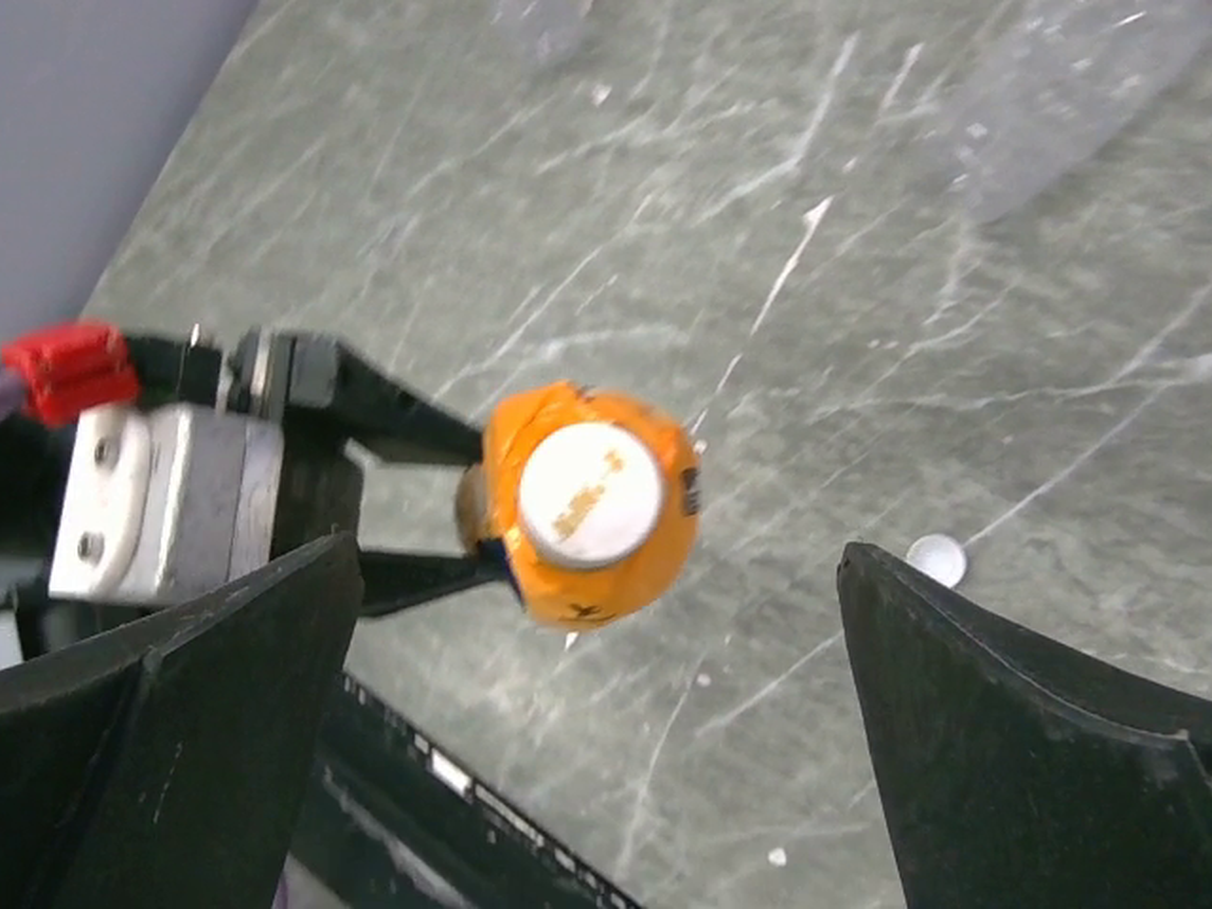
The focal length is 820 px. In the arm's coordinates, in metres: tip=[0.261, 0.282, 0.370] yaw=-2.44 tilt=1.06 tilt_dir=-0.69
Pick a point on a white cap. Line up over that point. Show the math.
White cap: pixel (591, 472)
Going straight down, the gripper lands at: (634, 558)
Gap right in the image ~ -0.007 m
Gap up in the image ~ 0.018 m
Image right, in the arm's axes = (cos(yaw), sin(yaw)) = (cos(-2.44), sin(-2.44)) = (-0.764, -0.645)
Image up, in the arm's axes = (-sin(yaw), cos(yaw)) = (0.645, -0.764)
Move = gap right * image right + gap up * image up = -0.007 * (-0.764, -0.645) + 0.018 * (0.645, -0.764) = (0.017, -0.009) m
Goal = tip + move = (0.261, 0.282) + (0.017, -0.009) = (0.278, 0.273) m
Distance to move = sqrt(0.017**2 + (-0.009)**2) = 0.019 m
Lined up before moving (within 0.02 m)? 0.019 < 0.02, so yes
